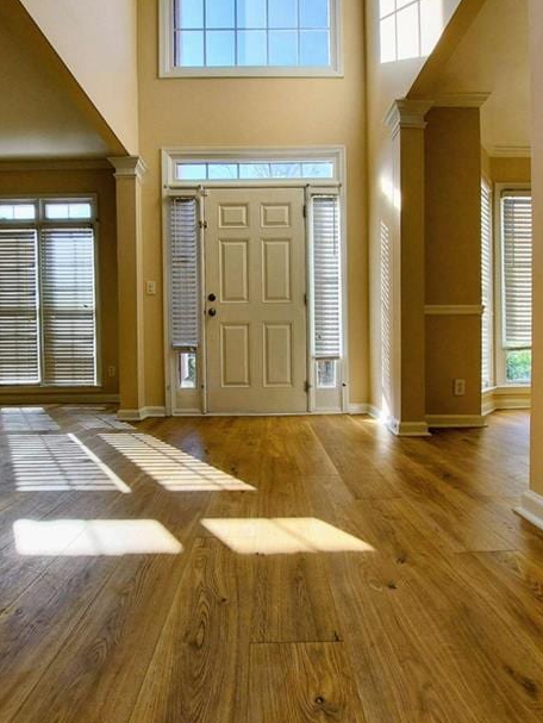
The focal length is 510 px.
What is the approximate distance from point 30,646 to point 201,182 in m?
4.13

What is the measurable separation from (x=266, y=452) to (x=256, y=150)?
2846 millimetres

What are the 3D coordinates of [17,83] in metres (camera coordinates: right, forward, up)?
(-1.84, 3.69, 2.00)

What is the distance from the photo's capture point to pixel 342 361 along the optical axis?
465cm

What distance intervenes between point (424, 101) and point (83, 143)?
3.22m

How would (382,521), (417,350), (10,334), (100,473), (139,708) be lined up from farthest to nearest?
(10,334), (417,350), (100,473), (382,521), (139,708)

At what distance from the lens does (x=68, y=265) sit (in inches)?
218

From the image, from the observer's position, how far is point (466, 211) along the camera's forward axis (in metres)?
3.82

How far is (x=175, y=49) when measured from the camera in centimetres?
465

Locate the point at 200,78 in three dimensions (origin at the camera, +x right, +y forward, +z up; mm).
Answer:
(-635, 4586, 2539)

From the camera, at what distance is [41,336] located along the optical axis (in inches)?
218

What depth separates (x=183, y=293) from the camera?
4624 millimetres

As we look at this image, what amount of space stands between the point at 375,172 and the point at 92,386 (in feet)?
11.8

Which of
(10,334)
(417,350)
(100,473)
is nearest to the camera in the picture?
(100,473)

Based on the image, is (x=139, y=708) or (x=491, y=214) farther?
(x=491, y=214)

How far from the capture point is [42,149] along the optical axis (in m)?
5.08

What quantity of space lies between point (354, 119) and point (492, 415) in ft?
9.55

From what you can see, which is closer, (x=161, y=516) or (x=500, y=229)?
(x=161, y=516)

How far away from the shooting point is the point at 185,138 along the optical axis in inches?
180

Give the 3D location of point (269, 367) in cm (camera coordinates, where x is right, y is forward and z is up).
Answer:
(-2, 465, -5)

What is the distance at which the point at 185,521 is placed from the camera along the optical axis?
1903 mm

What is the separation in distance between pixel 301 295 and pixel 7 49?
2772 mm
